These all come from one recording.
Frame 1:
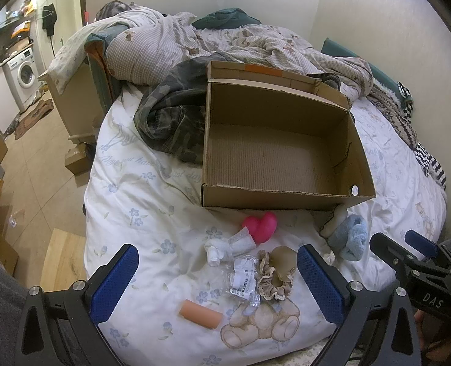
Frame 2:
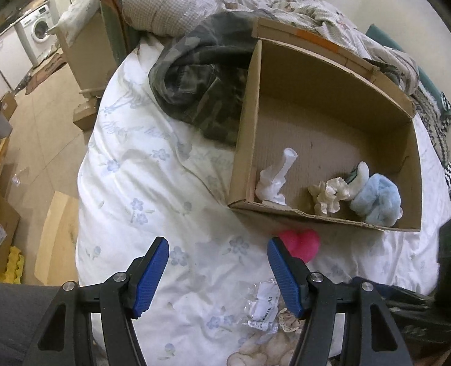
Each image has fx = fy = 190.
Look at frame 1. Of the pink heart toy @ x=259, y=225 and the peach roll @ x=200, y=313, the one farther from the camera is the pink heart toy.
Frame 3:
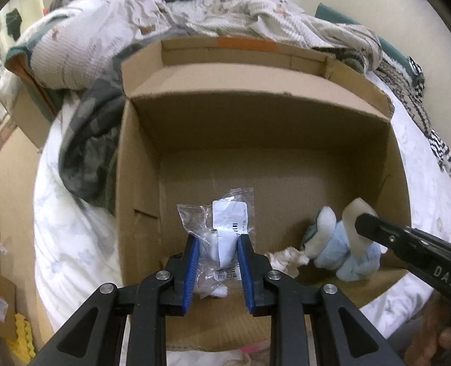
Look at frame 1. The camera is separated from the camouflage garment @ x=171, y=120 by 329 mm.
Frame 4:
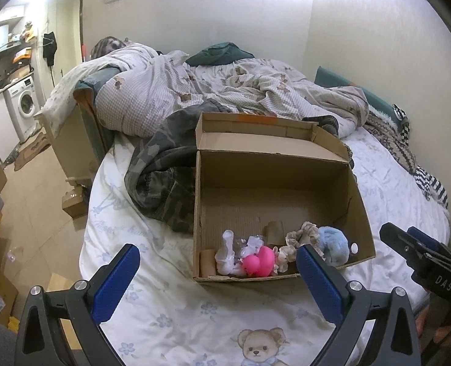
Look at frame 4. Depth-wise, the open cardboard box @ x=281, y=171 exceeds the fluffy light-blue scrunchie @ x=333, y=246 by 81 mm.
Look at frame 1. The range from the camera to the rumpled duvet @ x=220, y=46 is 718 mm.
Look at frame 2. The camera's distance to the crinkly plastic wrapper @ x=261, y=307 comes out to 163 mm.
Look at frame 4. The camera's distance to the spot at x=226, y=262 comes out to 261 mm.
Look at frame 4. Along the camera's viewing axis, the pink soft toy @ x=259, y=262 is 254 mm out.
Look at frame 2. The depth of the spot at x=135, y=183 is 210 mm.
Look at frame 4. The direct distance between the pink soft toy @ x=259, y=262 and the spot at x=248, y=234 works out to 68 mm.
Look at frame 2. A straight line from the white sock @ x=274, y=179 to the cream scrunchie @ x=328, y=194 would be 74 mm long.
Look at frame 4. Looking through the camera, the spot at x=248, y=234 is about 316 mm away.
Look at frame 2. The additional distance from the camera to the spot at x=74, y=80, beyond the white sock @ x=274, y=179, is 689 mm.
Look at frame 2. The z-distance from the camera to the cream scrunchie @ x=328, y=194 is 205 mm.
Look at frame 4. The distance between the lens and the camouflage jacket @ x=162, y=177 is 333 mm.
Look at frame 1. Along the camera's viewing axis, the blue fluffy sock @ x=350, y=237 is 228 mm out.
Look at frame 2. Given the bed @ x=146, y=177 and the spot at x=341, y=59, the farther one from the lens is the spot at x=341, y=59.
